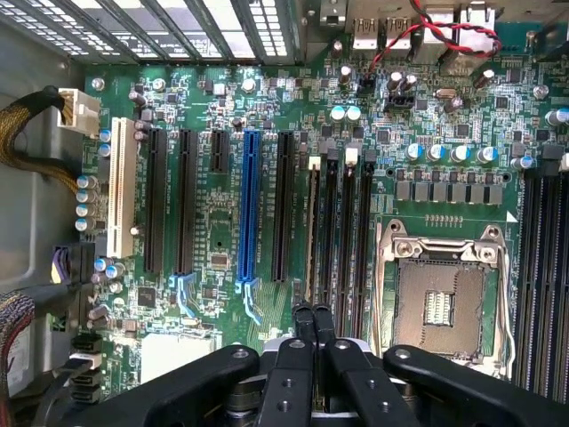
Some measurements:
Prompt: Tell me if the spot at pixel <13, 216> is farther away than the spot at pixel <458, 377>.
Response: Yes.

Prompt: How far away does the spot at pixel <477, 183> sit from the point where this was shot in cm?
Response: The spot at pixel <477, 183> sits about 20.3 cm away.

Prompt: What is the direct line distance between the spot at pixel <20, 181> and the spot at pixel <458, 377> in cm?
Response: The distance is about 22.6 cm.

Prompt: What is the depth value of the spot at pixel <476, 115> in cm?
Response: That's 20.2 cm.

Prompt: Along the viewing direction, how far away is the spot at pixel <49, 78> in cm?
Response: Maybe 20.9 cm.

